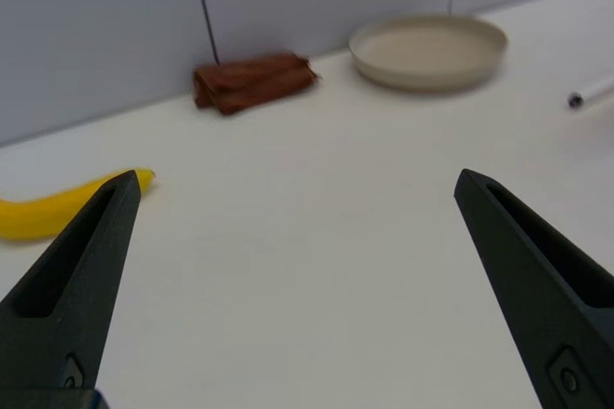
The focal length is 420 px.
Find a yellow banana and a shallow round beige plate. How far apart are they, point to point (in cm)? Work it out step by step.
Yellow banana: pixel (17, 220), depth ≈ 42.1 cm
Shallow round beige plate: pixel (417, 52), depth ≈ 62.8 cm
Gap in the image plane ≈ 53.3 cm
Depth gap = 62.8 - 42.1 = 20.7 cm
Total distance = √(gap in the image plane² + depth gap²) = √(53.3² + 20.7²) = 57.2 cm
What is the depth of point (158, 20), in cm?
56.9
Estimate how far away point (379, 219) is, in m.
0.383
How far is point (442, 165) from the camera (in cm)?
42.8
